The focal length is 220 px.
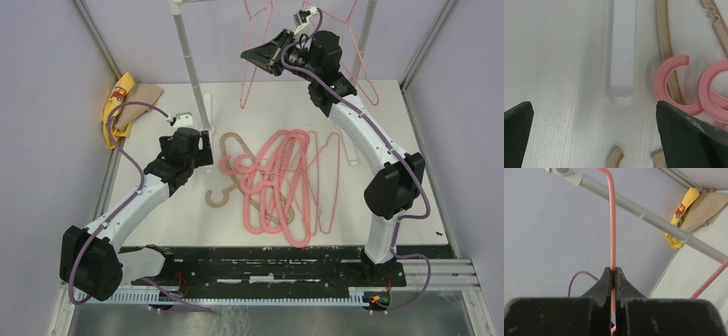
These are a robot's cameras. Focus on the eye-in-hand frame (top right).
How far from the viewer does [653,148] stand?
0.29 metres

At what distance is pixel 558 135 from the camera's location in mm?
282

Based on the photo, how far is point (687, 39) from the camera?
30.5cm

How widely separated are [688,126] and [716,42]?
242 millimetres

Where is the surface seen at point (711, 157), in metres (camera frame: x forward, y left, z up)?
(0.085, -0.035, -0.028)

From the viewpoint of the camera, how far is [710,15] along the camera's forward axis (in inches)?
11.99

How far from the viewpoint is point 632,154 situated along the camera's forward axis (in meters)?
0.29

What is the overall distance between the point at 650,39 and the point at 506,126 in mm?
238

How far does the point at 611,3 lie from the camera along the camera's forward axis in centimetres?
29.9

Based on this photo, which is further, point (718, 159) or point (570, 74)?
point (570, 74)

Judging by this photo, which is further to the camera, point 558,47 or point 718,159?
point 558,47

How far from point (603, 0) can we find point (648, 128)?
184mm

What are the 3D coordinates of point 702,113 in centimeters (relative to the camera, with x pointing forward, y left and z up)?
(28.4, -10.8, -3.7)

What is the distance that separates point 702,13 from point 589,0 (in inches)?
6.24

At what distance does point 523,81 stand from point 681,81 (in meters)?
0.21

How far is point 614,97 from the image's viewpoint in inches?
10.66

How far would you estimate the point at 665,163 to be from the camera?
0.951 feet

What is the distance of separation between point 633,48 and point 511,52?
0.540 feet

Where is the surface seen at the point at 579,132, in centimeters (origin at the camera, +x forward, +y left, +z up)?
(28.4, 4.9, -6.4)

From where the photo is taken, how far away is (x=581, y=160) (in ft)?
0.93
